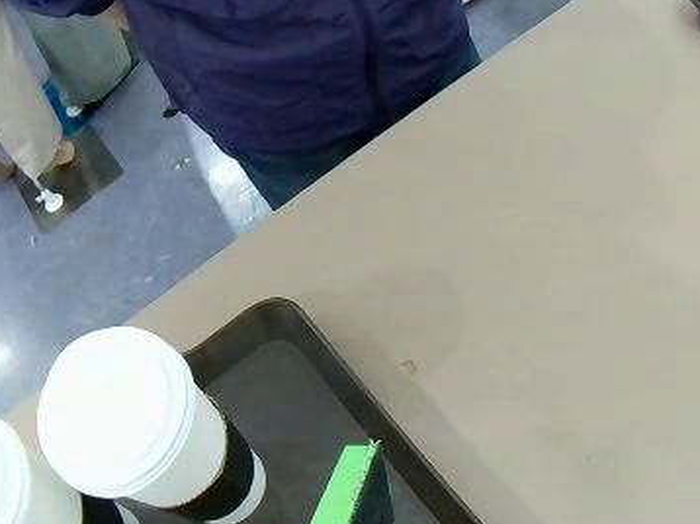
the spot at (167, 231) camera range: 5.8ft
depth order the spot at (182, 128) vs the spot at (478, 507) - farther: The spot at (182, 128)
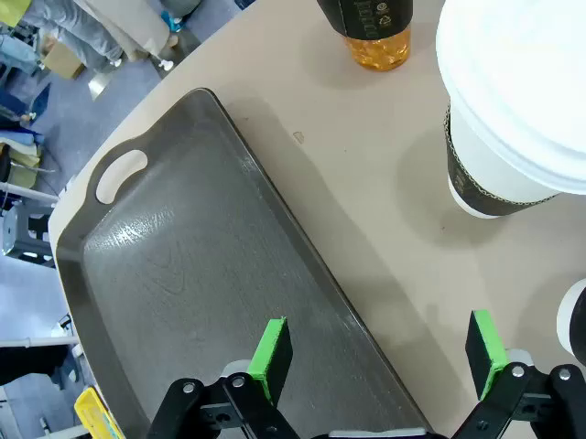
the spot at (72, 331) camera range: 5.2ft
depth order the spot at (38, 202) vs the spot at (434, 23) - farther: The spot at (38, 202)
